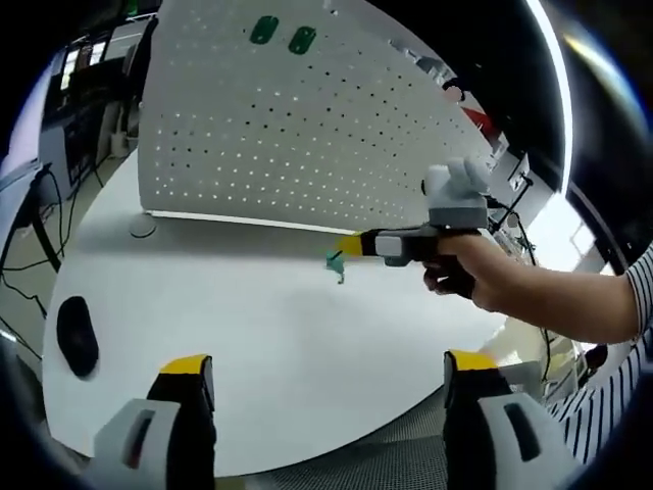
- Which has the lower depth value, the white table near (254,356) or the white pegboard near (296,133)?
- the white table
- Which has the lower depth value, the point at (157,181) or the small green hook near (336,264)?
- the point at (157,181)
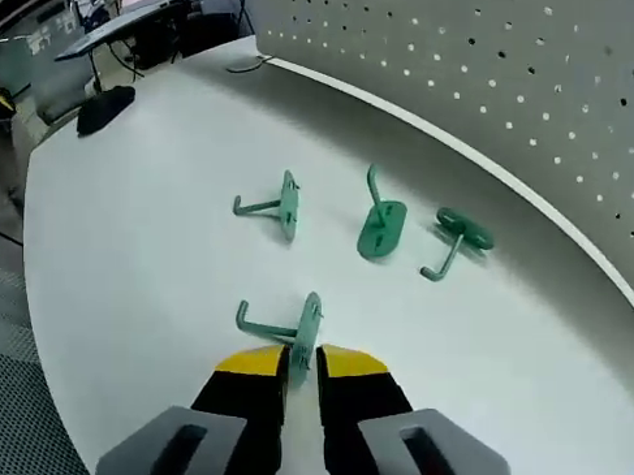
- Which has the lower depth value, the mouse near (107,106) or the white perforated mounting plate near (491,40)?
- the white perforated mounting plate
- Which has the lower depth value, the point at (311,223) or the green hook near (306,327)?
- the green hook near (306,327)
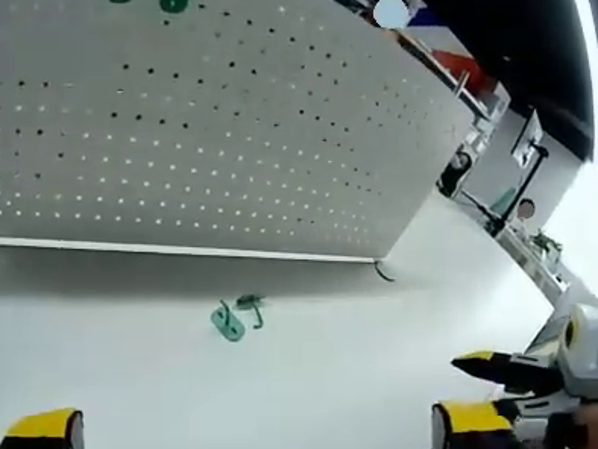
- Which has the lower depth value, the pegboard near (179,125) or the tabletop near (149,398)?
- the tabletop
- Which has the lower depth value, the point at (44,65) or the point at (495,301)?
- the point at (44,65)
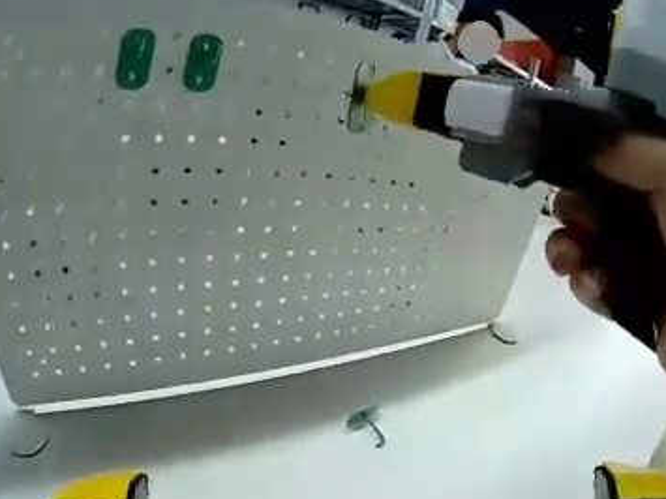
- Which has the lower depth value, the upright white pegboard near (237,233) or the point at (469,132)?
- the point at (469,132)
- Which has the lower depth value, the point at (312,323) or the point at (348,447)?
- the point at (348,447)
